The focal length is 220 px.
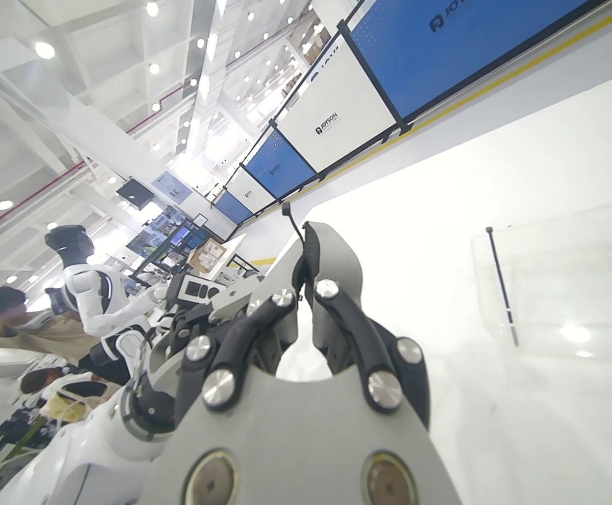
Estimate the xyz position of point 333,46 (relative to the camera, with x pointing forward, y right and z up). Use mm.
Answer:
(1812, 120, 1624)

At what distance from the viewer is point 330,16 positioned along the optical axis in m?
3.675

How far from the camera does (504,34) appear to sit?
1469mm

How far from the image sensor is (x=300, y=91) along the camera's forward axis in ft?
7.148

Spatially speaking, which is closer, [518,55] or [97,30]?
[518,55]

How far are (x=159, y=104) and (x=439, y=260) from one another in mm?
5756

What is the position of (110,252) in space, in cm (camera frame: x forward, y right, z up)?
(418.6, -408.7, -29.8)

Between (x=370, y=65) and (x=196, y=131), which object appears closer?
(x=370, y=65)

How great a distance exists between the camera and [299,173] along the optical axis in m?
3.048

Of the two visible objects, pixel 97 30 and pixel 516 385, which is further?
pixel 97 30

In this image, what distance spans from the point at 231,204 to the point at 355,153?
2835 mm

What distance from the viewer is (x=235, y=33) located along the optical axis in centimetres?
420.8

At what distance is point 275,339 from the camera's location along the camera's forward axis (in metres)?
0.082

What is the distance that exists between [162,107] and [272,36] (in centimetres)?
297.1

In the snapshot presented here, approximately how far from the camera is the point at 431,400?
0.613 feet

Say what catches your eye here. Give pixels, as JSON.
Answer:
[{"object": "black zip tie", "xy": [286, 209]}]

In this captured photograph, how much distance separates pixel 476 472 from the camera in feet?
0.469

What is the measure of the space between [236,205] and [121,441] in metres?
4.432
